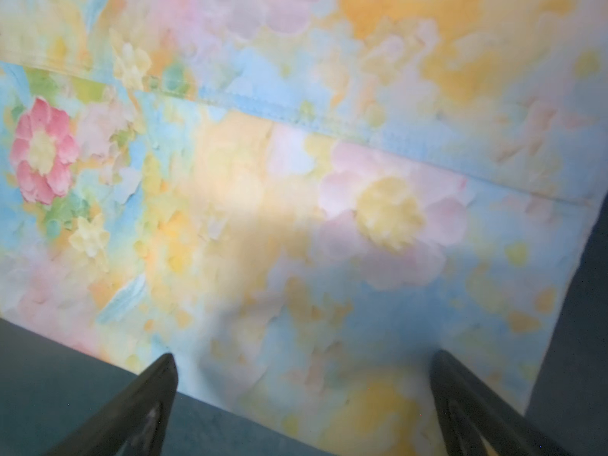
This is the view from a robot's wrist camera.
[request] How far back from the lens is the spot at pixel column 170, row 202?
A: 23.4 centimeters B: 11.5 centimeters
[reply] B
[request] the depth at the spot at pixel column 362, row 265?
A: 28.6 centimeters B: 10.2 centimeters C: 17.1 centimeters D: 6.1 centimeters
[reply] B
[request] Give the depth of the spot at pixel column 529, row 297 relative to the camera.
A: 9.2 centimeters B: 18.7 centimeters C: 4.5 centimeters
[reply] A
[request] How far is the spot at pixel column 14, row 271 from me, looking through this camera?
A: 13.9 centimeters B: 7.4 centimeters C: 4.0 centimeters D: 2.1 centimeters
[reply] A
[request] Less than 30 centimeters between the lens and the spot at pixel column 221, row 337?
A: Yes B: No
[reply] A
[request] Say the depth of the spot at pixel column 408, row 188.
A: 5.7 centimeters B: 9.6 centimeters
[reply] B
